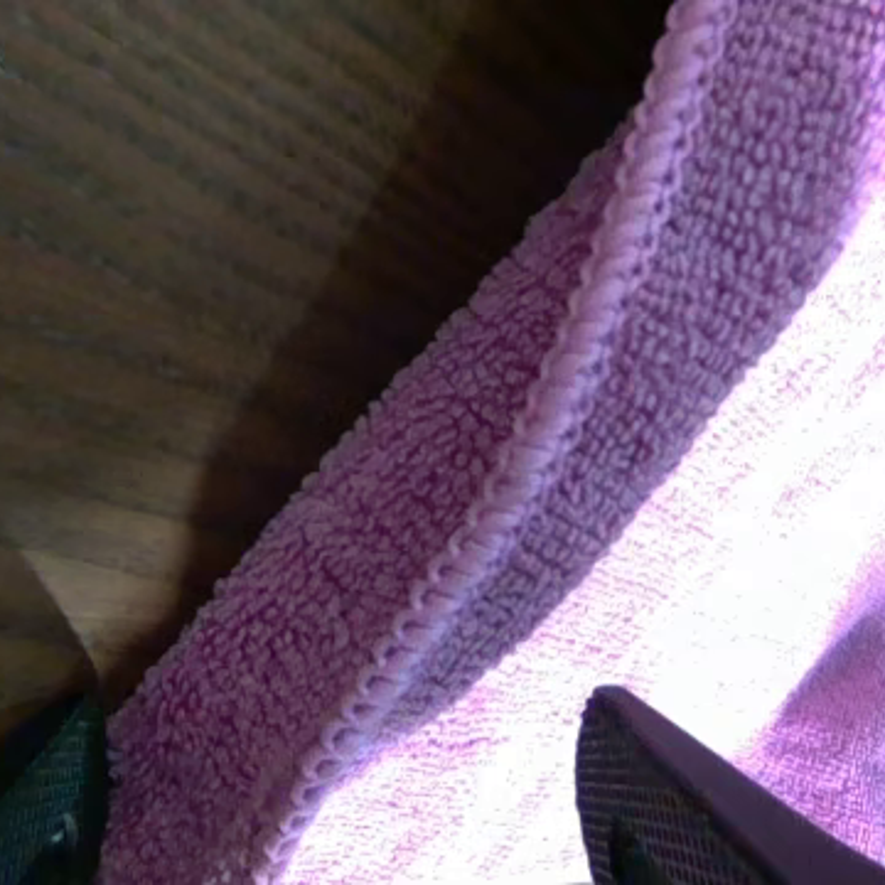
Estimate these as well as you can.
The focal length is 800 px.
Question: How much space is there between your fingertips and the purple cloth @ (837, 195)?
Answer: 76 mm

